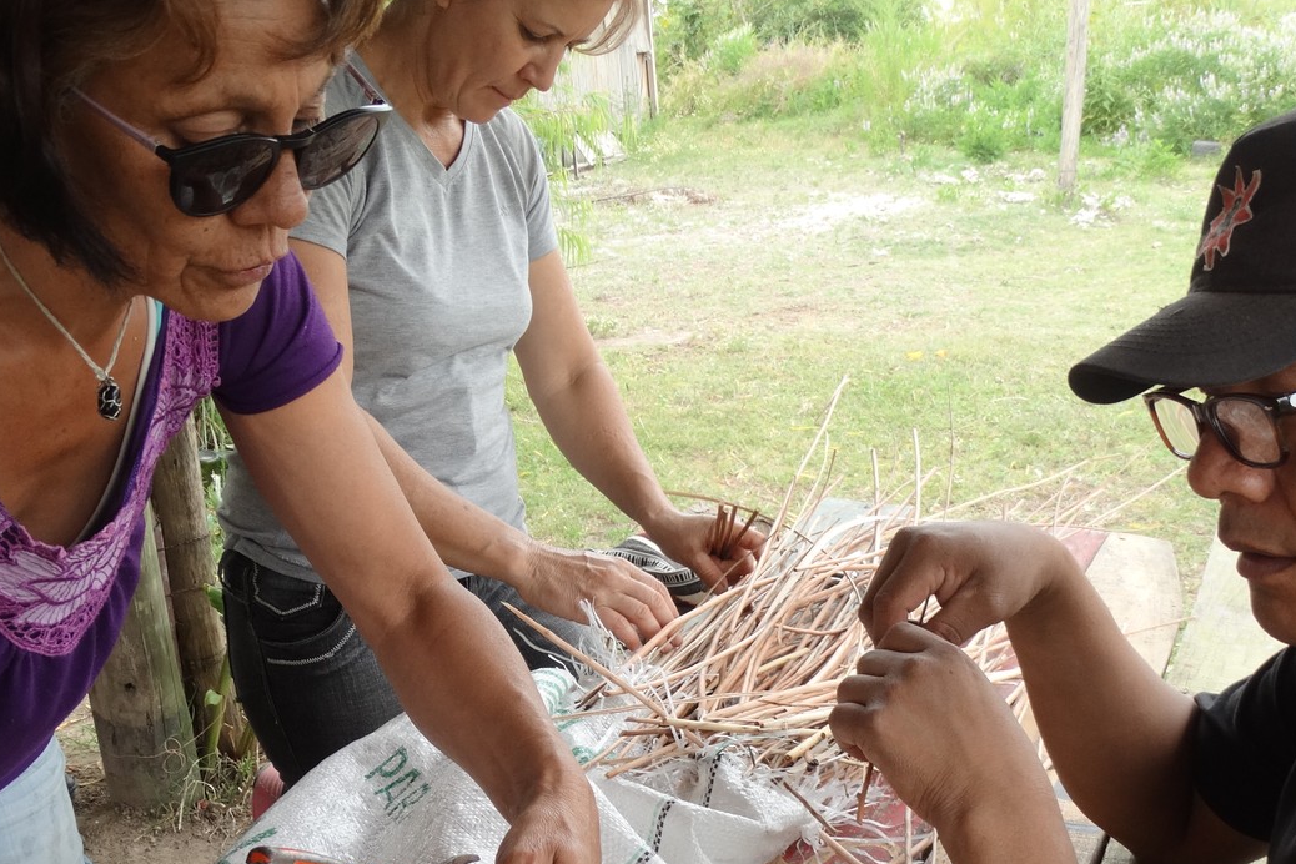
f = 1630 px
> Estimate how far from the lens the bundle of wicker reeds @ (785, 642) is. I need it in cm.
122.2 cm
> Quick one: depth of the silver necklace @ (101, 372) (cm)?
85.0 cm
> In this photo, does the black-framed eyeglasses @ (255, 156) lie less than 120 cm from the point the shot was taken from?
Yep
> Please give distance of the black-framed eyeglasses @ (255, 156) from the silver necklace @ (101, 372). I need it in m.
0.167 m
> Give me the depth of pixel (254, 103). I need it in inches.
29.4 in
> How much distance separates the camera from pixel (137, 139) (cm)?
73.8 cm
